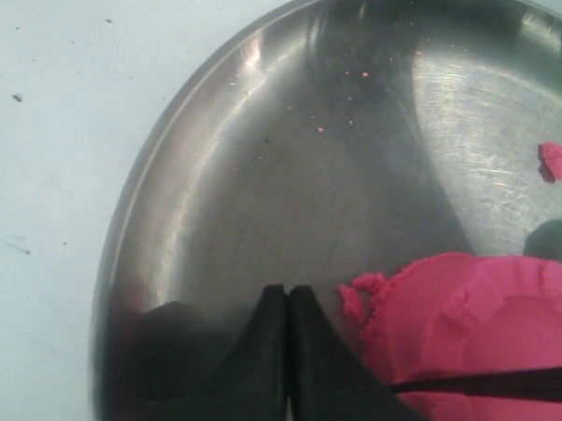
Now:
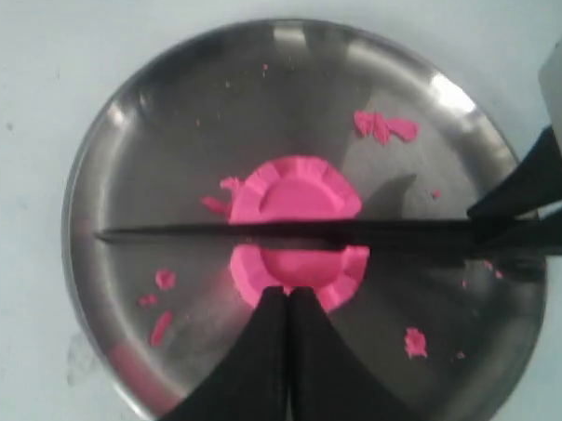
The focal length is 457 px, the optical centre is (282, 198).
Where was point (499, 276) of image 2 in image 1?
out of view
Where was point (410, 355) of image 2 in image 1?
out of view
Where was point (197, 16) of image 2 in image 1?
out of view
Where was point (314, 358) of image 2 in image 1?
on the gripper
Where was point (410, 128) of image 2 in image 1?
out of view
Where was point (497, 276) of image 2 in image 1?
out of view
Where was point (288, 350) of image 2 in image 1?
on the gripper
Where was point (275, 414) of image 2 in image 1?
on the gripper
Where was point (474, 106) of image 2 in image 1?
out of view
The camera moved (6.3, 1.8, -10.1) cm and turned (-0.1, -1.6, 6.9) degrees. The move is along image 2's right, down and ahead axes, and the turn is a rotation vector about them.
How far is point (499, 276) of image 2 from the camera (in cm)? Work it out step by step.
Same point in image 1: out of view, so can't triangulate
Depth by eye ≈ 26.1 cm
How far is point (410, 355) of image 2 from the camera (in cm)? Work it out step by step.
Same point in image 1: out of view, so can't triangulate
Depth by eye ≈ 23.5 cm
